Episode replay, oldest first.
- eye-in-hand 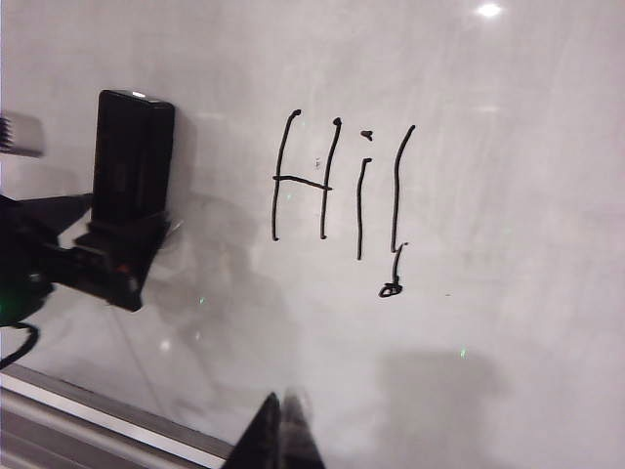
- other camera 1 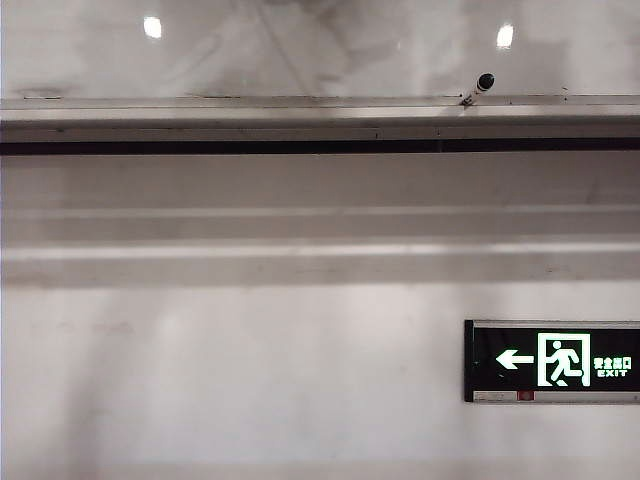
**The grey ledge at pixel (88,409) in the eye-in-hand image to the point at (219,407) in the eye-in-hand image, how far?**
0.150 m.

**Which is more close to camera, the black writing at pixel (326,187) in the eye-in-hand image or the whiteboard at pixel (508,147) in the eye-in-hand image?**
The whiteboard.

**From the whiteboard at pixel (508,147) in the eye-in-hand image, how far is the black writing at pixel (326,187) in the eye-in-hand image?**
0.119 m.

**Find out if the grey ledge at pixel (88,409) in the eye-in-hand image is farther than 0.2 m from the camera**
Yes.

